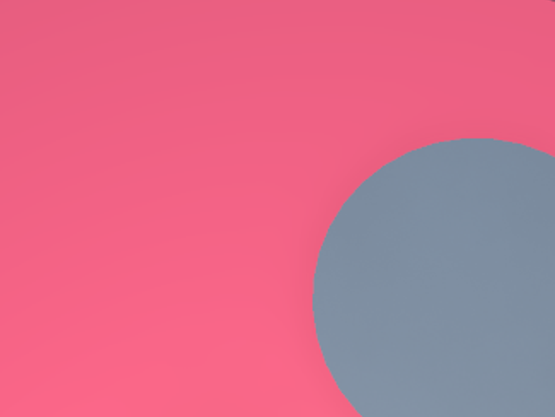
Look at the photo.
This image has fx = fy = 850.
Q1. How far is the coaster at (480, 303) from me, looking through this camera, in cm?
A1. 24.9 centimetres or so.

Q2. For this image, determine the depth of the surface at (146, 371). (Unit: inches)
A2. 10.1 inches or so.

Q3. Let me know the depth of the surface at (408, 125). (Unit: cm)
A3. I'd say 26.2 centimetres.

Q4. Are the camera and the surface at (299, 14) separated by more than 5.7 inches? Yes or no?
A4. yes

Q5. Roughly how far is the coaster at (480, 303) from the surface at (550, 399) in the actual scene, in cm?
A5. Somewhere around 3.3 centimetres.

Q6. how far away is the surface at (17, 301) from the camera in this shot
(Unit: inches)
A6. It's roughly 10.3 inches from the lens.

